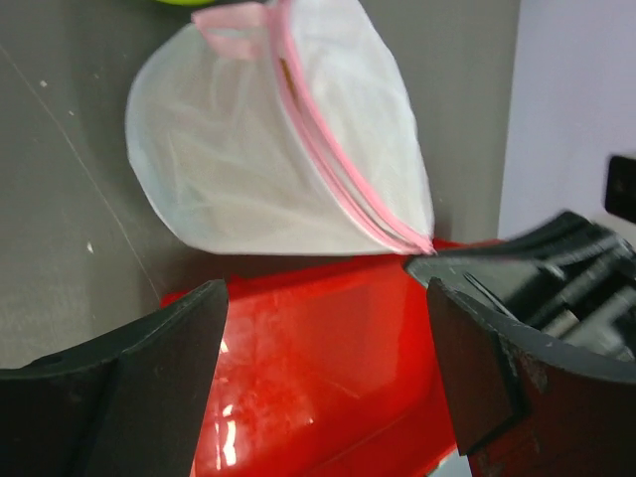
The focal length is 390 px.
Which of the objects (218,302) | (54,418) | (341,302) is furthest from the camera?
(341,302)

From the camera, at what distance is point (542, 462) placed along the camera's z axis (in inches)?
2.83

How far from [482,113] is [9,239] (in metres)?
0.55

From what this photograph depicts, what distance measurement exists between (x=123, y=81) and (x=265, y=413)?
326 millimetres

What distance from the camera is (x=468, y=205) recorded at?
56.9cm

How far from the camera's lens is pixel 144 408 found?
83 mm

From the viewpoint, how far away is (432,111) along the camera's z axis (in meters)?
0.47

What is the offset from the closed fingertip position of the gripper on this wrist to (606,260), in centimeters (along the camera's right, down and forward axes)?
(16.5, -0.6, 7.6)

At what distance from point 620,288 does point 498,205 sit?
0.42m

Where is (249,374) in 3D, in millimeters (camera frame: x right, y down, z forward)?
(-71, 131, 374)

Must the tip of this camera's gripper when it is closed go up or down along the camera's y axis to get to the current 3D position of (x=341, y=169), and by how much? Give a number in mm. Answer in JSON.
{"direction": "up", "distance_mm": 53}

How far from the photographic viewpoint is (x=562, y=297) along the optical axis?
0.762ft

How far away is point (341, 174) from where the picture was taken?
0.620 feet

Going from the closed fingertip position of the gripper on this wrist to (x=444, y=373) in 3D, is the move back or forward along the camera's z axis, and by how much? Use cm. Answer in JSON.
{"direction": "back", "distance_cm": 2.1}

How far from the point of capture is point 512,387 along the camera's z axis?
81 mm

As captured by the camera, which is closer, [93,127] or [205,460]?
[93,127]

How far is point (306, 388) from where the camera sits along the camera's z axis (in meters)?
0.43

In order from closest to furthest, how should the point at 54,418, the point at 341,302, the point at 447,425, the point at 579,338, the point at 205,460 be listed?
the point at 54,418
the point at 579,338
the point at 205,460
the point at 341,302
the point at 447,425

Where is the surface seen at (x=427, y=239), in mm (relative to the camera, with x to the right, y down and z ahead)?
(64, 1, 236)

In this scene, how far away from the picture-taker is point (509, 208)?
0.68 metres

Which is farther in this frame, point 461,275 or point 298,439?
point 298,439

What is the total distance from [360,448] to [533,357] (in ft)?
1.62

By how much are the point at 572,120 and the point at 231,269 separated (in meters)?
0.56

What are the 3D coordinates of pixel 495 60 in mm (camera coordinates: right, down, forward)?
(242, -251, 540)

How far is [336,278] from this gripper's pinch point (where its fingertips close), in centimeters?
17.0

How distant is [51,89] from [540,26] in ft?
2.18

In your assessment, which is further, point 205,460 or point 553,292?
point 205,460
